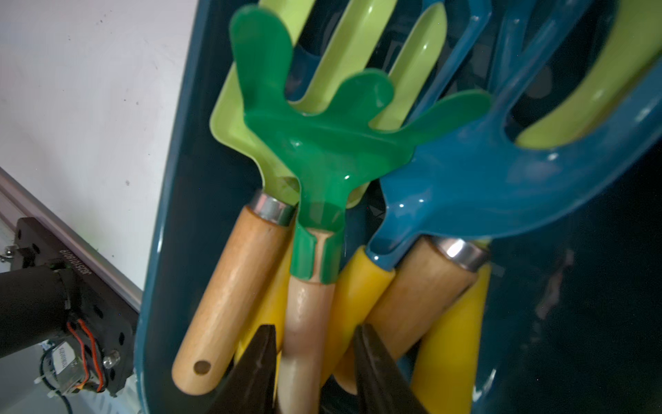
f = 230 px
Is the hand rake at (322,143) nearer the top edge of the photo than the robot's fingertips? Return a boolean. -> True.
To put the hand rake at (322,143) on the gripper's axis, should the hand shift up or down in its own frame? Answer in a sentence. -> In the end effector's frame, the vertical direction toward the hand rake at (322,143) is up.
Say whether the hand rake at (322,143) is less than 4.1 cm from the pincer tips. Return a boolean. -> false
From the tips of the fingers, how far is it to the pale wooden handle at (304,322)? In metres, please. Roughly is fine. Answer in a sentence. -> The pale wooden handle at (304,322) lies roughly 0.02 m from the fingertips.
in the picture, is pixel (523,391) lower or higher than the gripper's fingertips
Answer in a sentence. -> In the picture, pixel (523,391) appears lower than the gripper's fingertips.
